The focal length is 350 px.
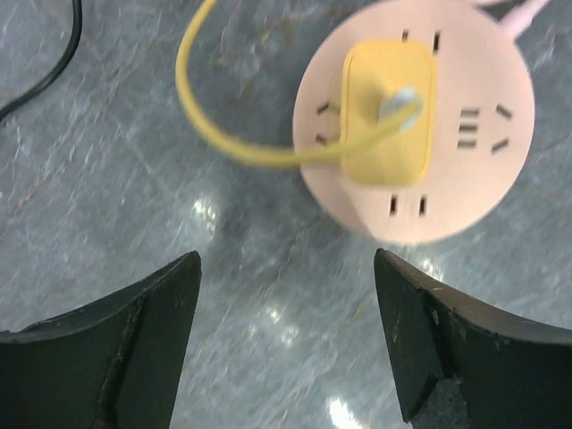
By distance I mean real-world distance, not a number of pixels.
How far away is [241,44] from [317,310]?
0.140m

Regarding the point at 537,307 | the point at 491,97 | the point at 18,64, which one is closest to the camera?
the point at 491,97

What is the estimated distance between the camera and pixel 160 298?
0.104 m

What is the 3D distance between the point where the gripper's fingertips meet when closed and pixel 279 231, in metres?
0.034

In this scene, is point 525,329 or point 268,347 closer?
point 525,329

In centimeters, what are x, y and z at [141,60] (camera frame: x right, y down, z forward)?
(-7.1, -7.4, 16.5)

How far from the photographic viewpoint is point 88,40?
164 millimetres

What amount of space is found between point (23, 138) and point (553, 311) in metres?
0.293

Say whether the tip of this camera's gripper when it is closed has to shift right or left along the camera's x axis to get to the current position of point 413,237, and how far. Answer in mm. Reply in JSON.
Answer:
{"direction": "right", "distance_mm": 55}

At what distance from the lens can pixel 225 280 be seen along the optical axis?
187 mm

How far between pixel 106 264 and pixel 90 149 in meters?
0.060

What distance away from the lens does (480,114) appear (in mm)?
142

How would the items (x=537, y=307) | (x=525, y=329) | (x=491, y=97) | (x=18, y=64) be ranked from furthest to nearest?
(x=537, y=307)
(x=18, y=64)
(x=491, y=97)
(x=525, y=329)

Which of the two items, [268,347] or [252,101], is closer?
[252,101]

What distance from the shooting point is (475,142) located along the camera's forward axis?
145 mm

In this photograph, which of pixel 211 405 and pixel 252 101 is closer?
pixel 252 101

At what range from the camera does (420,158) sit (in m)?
0.102

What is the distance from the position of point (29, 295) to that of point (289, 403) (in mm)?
156

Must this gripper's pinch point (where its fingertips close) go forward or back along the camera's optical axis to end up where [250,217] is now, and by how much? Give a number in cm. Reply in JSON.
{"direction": "forward", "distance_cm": 3.1}

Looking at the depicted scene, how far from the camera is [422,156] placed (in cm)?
10.2

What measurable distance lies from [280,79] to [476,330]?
5.45 inches

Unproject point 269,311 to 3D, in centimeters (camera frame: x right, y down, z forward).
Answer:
(-1.2, 5.2, 19.0)

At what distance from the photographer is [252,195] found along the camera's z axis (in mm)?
178

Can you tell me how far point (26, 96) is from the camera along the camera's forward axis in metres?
0.167

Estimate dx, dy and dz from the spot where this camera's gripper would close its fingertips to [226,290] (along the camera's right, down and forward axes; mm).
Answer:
(-33, 21, 39)

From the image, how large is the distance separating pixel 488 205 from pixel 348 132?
85 millimetres

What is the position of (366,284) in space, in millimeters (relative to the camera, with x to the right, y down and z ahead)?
(40, 37, 187)
